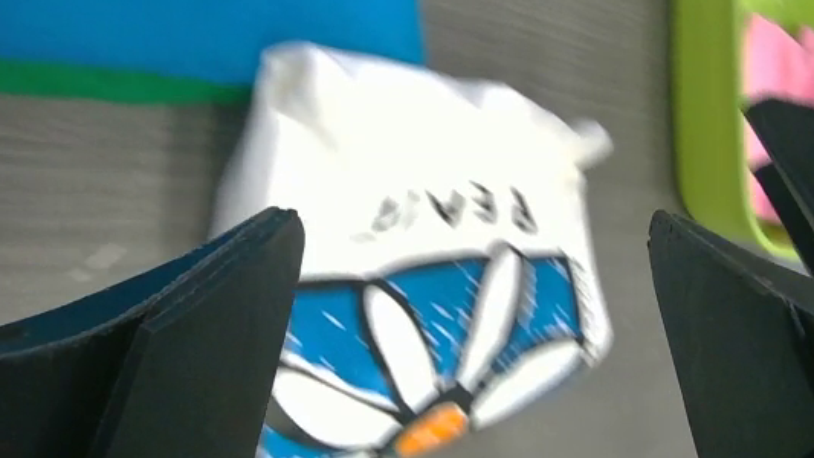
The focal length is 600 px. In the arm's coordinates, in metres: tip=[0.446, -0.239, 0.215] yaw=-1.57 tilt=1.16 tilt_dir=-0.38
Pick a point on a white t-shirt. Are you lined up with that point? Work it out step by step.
White t-shirt: pixel (411, 162)
Spot straight below the gripper: (255, 228)
Error right in the picture ≈ 0.080 m
Error up in the picture ≈ 0.035 m
Picture right, in the arm's axes = (cos(yaw), sin(yaw)) = (cos(-1.57), sin(-1.57)) = (0.001, -1.000)
Picture up, in the arm's axes = (-sin(yaw), cos(yaw)) = (1.000, 0.001)
Move = error right × picture right + error up × picture up = 0.080 × (0.001, -1.000) + 0.035 × (1.000, 0.001) = (0.035, -0.080) m
Goal = tip + move = (0.446, -0.239) + (0.035, -0.080) = (0.481, -0.319) m
Length of the move = √(0.035² + (-0.080)²) = 0.087 m
Lined up (within 0.02 m)? 0.087 ≥ 0.02, so no
